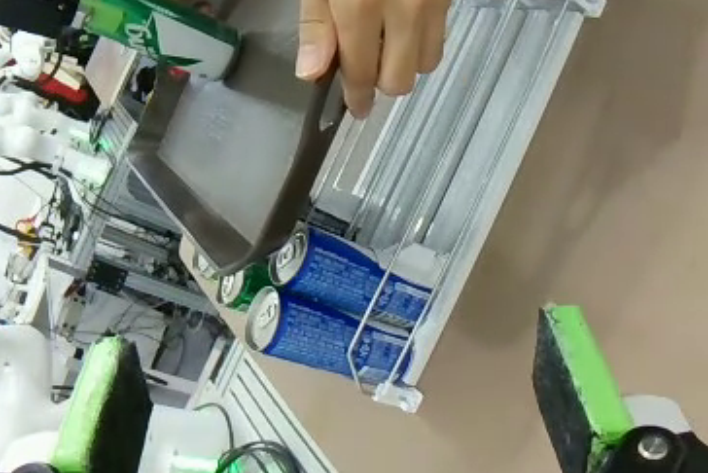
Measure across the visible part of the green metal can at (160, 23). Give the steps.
True span ≈ 4.9 cm
Edges: (145, 54), (172, 0)
Apparent span = sqrt((172 - 145)^2 + (54 - 0)^2) = 60 px
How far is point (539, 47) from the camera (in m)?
0.605
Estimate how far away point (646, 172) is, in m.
0.465
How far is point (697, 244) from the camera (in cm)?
41.0
